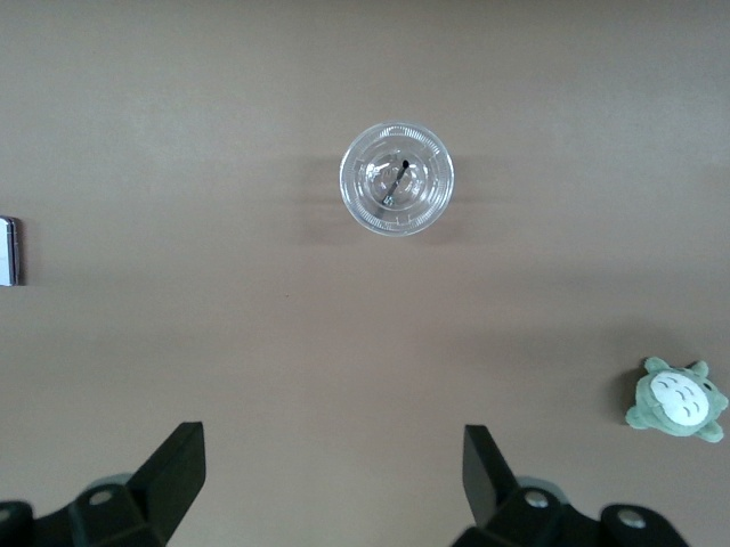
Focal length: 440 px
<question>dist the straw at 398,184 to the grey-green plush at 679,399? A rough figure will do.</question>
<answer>16 inches.</answer>
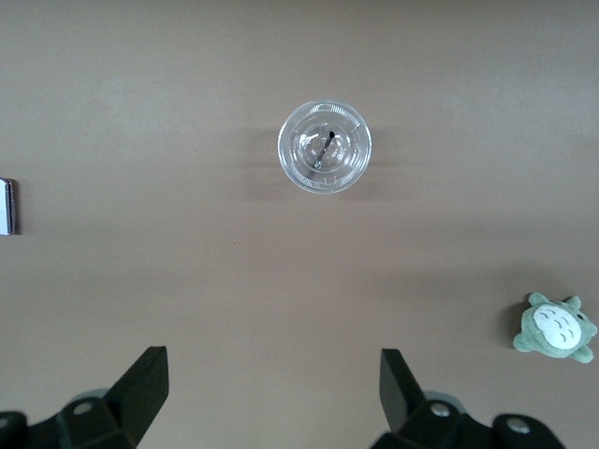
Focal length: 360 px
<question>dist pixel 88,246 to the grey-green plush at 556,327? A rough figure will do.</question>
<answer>28 inches.</answer>
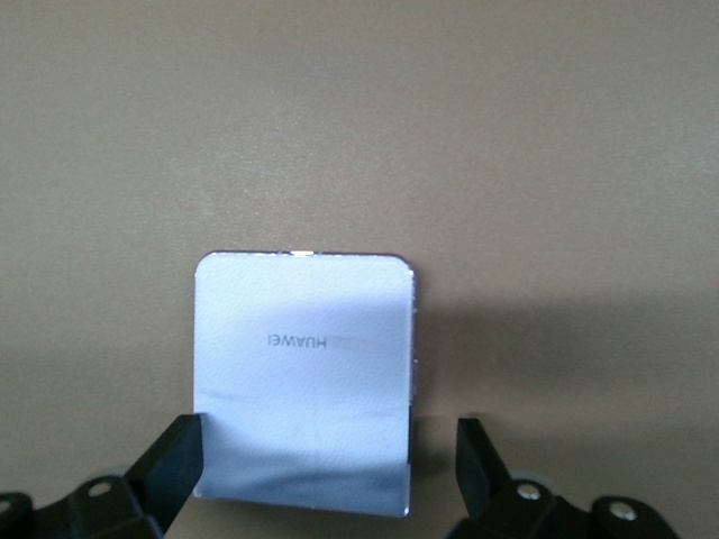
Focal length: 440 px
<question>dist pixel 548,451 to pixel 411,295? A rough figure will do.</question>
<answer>3 inches.</answer>
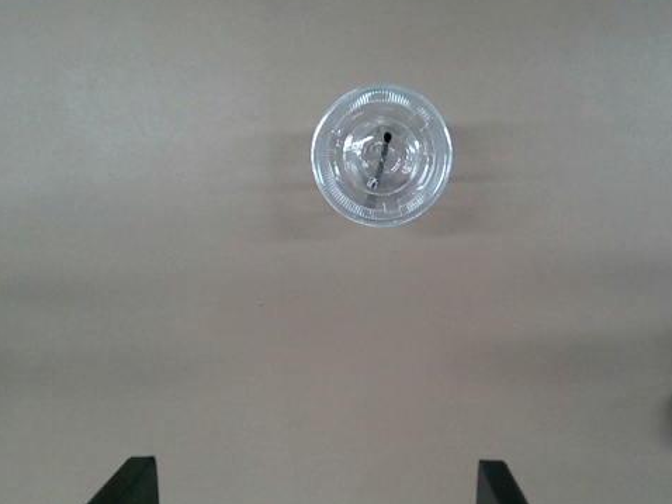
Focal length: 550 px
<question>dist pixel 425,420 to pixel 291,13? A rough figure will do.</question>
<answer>17 inches.</answer>
